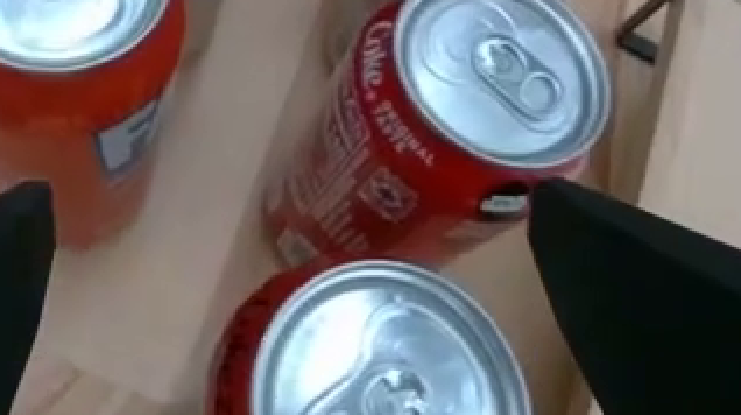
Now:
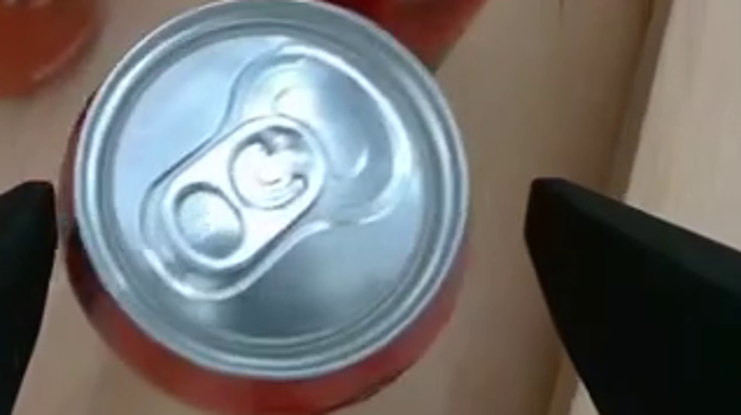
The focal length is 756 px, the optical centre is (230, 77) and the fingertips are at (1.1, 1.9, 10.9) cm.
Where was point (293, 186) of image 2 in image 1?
out of view
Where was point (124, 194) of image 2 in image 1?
[285, 409]
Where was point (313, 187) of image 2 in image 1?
out of view
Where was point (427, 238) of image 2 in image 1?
out of view
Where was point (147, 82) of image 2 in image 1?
[302, 320]
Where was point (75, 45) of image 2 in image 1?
[132, 209]
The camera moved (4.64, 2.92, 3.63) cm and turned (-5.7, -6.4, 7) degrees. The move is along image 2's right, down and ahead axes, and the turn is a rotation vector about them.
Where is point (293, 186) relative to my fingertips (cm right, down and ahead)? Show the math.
Same point in image 1: out of view, so can't triangulate
Estimated depth ≈ 10.2 cm
Right of the camera = (x - centre x) · depth / focal length = (293 - 230) · 10.2 / 756 = 0.8 cm
Down from the camera = (y - centre y) · depth / focal length = (186 - 77) · 10.2 / 756 = 1.5 cm
From the fingertips = (right, down, depth) - fingertips = (0.8, 1.5, 10.2) - (1.1, 1.9, 10.9) = (-0.3, -0.4, -0.7) cm
Between the fingers? yes
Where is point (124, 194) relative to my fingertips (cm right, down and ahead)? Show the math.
Same point in image 1: (285, 409)
Lens distortion: small
Without the rotation = (285, 409) rotated by (5.7, 6.4, -7) degrees = (402, 314)
Disparity in x = 402 - 124 = 278 px
Pixels from centre = 402 - 230 = 172 px
Depth = (focal length · move right - pixels from centre · move ahead) / disparity = (756 · 4.64 - 172 · 3.63) / 278 = (3507.84 - 624.36) / 278 = 2883.48 / 278 = 10.4 cm
Right of the camera = (x - centre x) · depth / focal length = (124 - 230) · 10.4 / 756 = -1.5 cm
Down from the camera = (y - centre y) · depth / focal length = (194 - 77) · 10.4 / 756 = 1.6 cm
From the fingertips = (right, down, depth) - fingertips = (-1.5, 1.6, 10.4) - (1.1, 1.9, 10.9) = (-2.6, -0.3, -0.5) cm
Between the fingers? maybe
